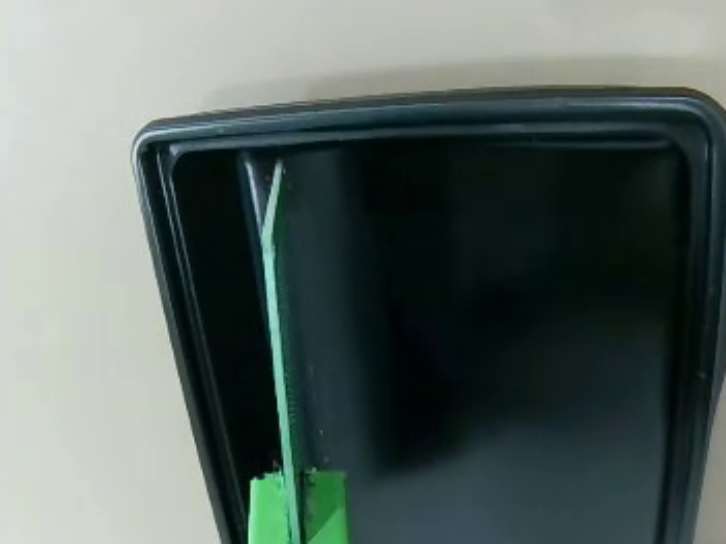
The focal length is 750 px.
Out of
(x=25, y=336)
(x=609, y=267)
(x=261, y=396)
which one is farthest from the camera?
(x=25, y=336)

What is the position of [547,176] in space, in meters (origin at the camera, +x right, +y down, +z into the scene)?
(0.041, -0.021, 0.163)

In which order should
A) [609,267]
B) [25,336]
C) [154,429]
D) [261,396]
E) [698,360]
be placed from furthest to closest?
1. [25,336]
2. [154,429]
3. [261,396]
4. [609,267]
5. [698,360]

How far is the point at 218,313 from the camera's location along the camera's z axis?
0.200 m

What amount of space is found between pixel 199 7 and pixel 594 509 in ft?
0.568

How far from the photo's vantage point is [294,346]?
21.7 centimetres

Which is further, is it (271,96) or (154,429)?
(154,429)

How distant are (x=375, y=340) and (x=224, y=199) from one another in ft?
0.182

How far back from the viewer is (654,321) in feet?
0.528

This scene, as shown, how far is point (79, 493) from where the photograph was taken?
0.313 m

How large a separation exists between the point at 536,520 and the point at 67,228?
18.5 centimetres

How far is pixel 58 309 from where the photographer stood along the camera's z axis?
27.2 cm

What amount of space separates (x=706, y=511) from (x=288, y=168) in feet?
0.464

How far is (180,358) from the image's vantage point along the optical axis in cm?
19.7

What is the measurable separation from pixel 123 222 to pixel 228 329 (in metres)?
0.063

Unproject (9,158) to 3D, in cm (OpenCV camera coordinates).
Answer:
(-13.2, -4.5, 25.9)

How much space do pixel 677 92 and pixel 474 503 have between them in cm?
13.0

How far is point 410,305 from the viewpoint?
19.3 cm

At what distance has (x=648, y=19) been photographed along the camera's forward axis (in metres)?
0.144

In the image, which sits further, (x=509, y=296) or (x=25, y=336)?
(x=25, y=336)

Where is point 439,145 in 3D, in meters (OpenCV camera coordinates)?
(0.018, -0.029, 0.173)

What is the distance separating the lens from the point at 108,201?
0.239 metres

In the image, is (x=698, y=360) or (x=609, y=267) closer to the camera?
(x=698, y=360)
